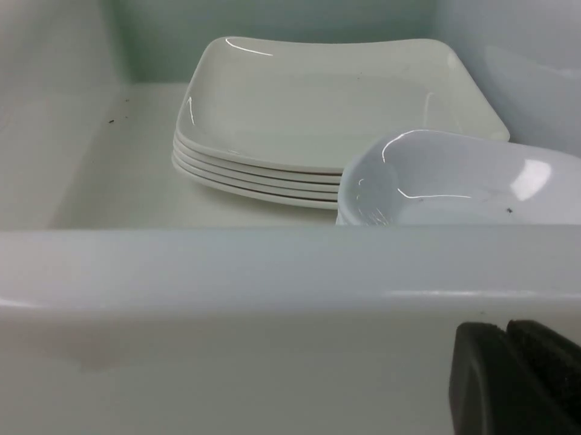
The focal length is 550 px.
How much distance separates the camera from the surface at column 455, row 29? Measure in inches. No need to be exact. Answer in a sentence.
The depth is 21 inches.
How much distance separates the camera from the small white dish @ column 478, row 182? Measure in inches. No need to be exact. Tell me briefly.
Looks like 12 inches.
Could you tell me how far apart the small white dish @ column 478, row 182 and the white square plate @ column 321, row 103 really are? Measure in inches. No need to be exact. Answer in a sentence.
I get 8 inches.
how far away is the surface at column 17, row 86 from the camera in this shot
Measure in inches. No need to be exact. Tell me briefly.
Estimated at 14 inches.
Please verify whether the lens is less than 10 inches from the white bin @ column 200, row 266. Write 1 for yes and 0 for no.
1
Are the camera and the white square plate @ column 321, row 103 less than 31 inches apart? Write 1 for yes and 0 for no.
1
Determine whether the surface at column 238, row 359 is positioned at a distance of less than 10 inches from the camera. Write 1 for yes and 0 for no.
1
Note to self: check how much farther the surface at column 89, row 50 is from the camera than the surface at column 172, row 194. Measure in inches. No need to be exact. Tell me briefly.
Roughly 3 inches farther from the camera.
